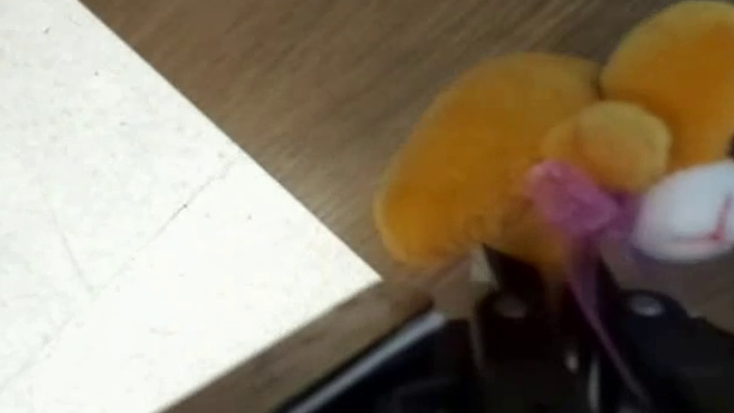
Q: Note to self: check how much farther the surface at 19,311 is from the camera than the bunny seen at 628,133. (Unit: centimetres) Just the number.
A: 109.1
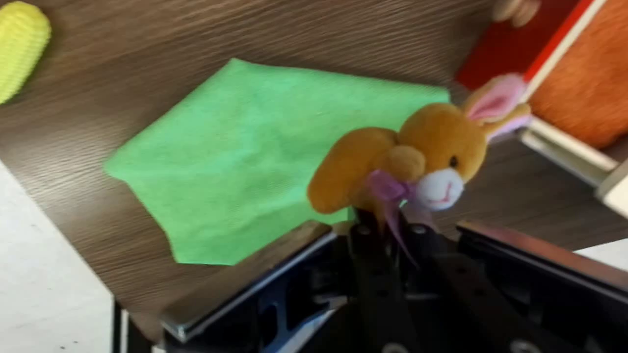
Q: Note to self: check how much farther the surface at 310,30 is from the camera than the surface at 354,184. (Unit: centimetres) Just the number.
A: 12.7
